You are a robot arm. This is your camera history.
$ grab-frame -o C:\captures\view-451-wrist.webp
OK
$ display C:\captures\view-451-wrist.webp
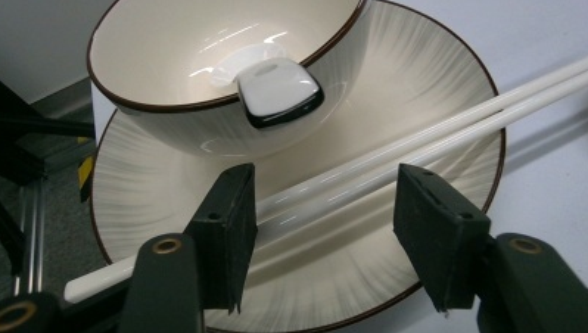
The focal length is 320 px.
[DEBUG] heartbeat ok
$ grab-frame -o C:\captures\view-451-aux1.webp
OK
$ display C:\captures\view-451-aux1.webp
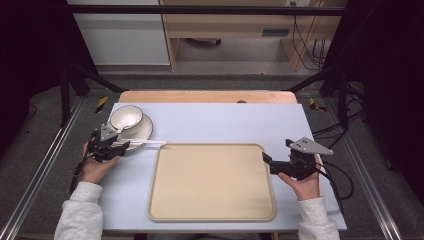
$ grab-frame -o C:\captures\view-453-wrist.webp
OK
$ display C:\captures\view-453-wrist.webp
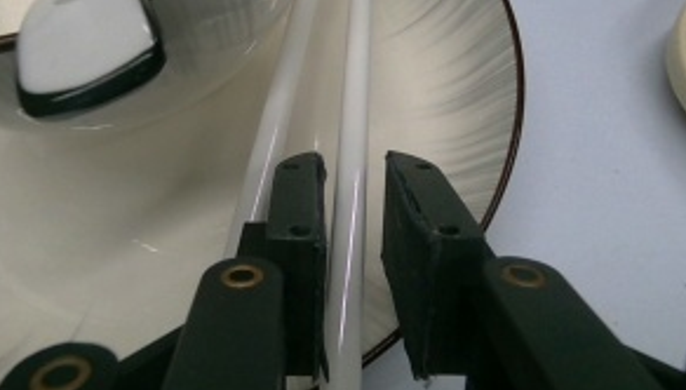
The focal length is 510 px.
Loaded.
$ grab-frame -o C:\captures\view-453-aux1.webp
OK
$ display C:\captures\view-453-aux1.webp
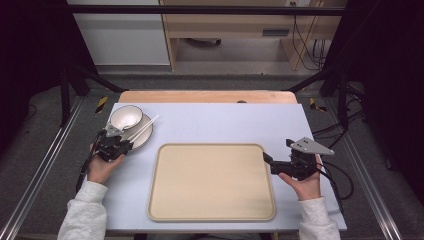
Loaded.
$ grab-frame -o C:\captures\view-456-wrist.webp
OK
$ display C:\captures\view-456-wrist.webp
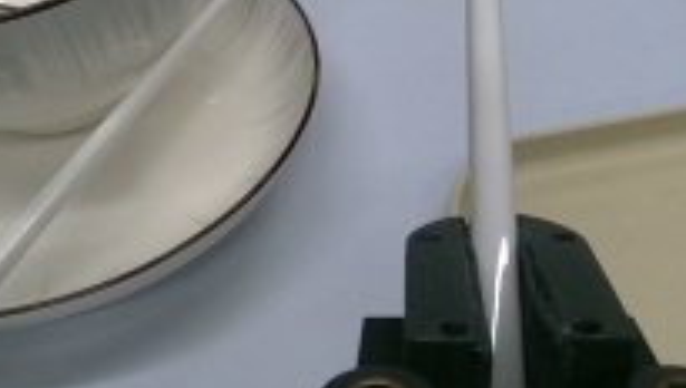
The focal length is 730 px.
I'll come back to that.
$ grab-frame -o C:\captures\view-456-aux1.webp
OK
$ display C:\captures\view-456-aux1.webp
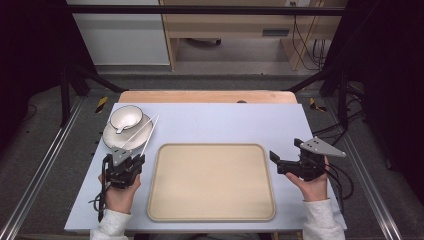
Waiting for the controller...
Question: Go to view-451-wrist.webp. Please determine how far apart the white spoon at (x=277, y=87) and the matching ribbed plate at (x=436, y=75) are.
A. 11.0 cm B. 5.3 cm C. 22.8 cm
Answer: A.

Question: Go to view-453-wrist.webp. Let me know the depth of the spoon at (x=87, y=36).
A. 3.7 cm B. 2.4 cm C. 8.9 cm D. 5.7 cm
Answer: D.

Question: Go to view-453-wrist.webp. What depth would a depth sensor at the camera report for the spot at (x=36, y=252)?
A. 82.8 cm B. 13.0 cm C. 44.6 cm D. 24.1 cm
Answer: B.

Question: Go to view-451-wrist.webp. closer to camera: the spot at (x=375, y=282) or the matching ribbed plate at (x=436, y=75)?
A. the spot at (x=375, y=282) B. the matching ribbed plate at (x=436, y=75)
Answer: A.

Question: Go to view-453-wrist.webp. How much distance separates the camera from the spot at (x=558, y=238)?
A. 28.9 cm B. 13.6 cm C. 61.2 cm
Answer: B.

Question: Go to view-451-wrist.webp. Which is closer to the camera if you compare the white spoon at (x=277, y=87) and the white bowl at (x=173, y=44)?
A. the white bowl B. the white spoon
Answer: B.

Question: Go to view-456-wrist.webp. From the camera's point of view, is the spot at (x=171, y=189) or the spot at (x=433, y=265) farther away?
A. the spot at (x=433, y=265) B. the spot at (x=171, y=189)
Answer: B.

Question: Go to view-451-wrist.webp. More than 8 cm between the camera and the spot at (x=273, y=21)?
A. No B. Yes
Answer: B.

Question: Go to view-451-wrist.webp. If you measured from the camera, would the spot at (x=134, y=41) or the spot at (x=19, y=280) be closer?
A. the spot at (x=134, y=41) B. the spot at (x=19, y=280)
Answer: A.

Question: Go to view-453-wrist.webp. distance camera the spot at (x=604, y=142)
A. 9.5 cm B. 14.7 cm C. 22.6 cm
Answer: B.

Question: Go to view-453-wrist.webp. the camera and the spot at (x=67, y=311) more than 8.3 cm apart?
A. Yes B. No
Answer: A.

